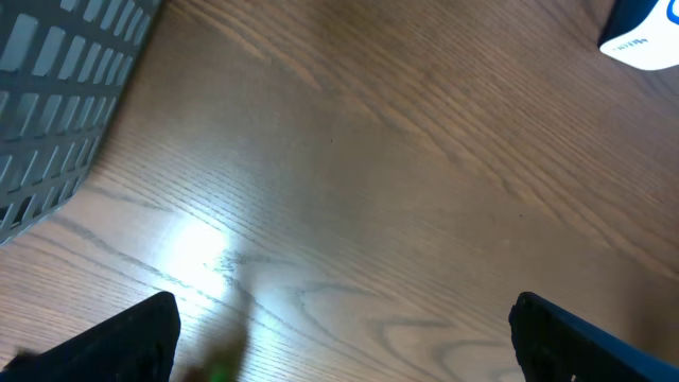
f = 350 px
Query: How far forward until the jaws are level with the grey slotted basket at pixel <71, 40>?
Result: 13.7 centimeters
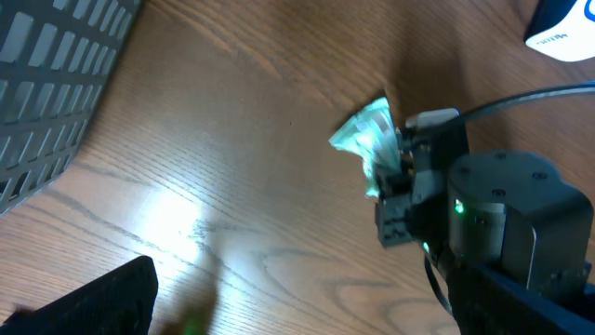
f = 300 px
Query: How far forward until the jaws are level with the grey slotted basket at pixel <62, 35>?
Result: 13.8 centimeters
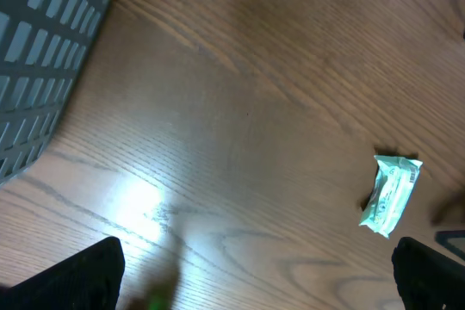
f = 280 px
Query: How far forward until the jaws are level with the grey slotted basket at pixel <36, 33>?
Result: 13.7 centimeters
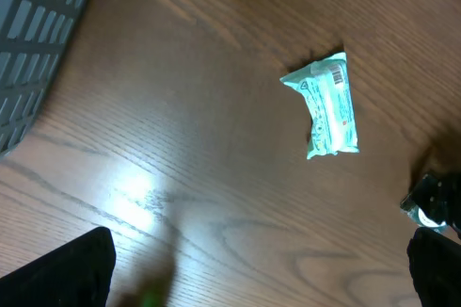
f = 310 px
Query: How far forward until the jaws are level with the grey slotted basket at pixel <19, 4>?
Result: 13.8 centimeters
